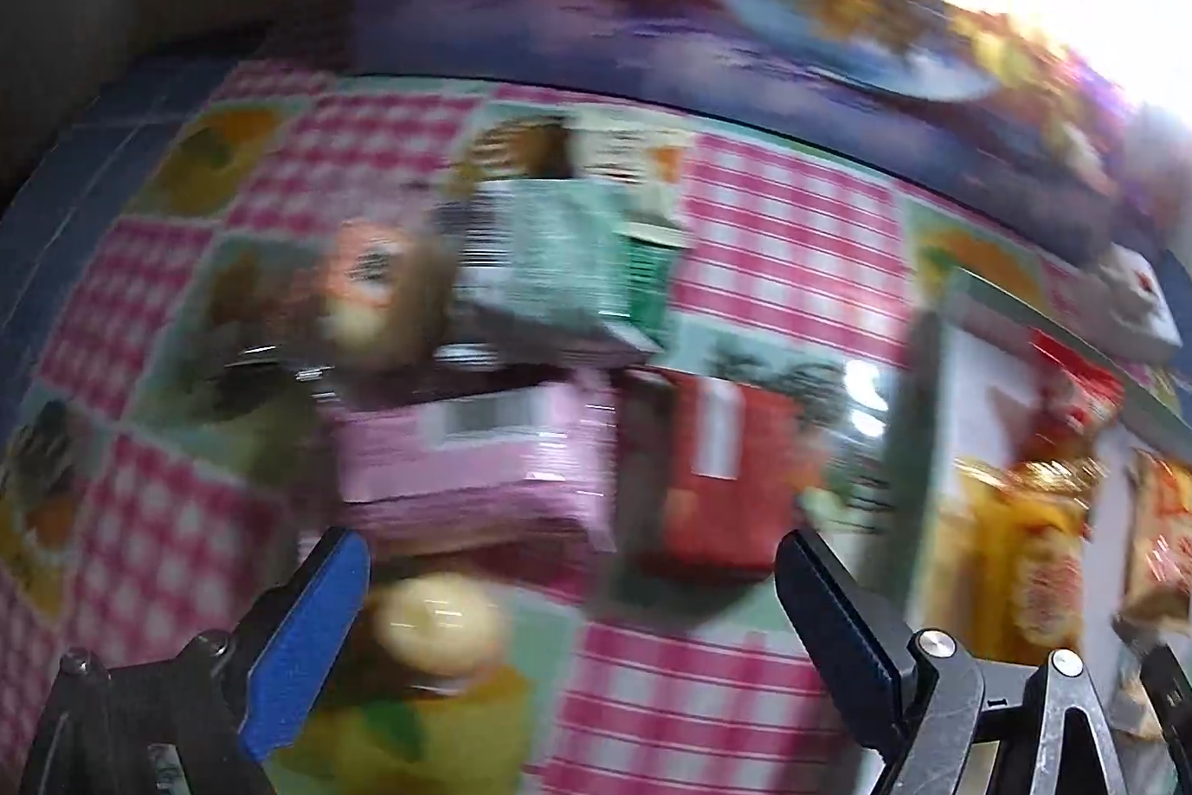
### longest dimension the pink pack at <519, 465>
Roughly 9 cm

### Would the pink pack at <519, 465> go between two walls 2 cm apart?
Nope

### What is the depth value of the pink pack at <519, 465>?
Roughly 16 cm

